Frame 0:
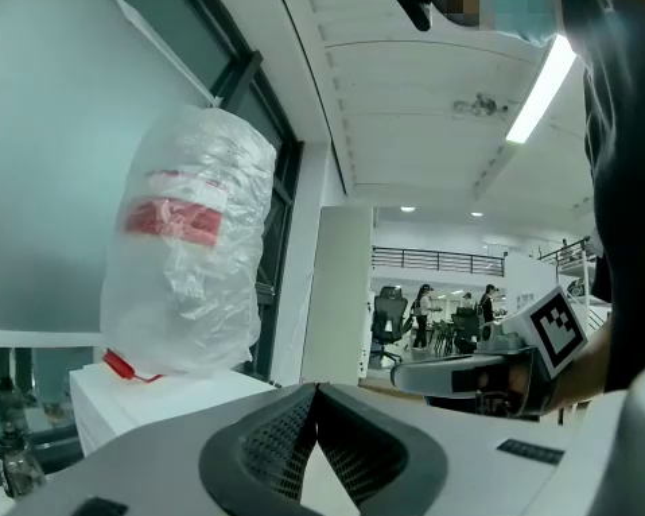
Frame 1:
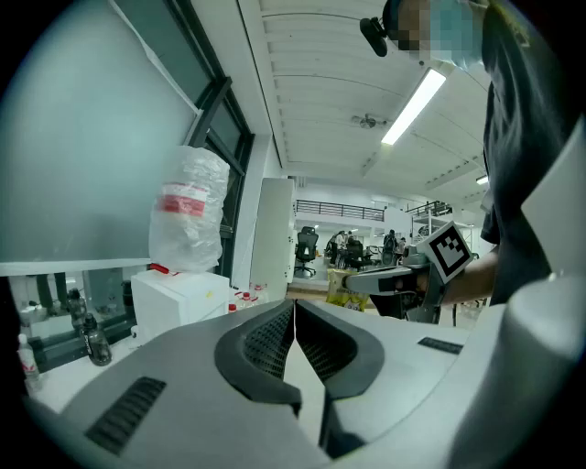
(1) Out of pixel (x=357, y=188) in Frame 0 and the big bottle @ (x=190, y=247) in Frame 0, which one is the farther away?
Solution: It would be pixel (x=357, y=188) in Frame 0.
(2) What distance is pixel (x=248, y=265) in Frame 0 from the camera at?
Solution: It's 32.0 centimetres away.
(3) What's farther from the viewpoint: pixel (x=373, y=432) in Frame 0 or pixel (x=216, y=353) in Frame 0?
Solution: It's pixel (x=216, y=353) in Frame 0.
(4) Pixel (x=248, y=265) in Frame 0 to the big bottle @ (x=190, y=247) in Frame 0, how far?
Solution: About 10.0 centimetres.
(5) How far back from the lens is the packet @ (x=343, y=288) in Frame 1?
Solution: 20.8 centimetres or so.
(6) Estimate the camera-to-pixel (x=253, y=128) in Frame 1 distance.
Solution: Close to 178.3 centimetres.
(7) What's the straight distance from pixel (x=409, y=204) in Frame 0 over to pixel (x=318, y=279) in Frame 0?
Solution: It comes to 230.0 centimetres.
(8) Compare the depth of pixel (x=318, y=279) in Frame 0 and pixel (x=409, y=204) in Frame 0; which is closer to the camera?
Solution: Pixel (x=318, y=279) in Frame 0.
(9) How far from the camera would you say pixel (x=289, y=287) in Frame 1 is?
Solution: The depth is 284.2 centimetres.
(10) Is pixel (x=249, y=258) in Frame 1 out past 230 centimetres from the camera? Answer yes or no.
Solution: no
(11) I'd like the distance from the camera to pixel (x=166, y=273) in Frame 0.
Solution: Somewhere near 20.5 centimetres.
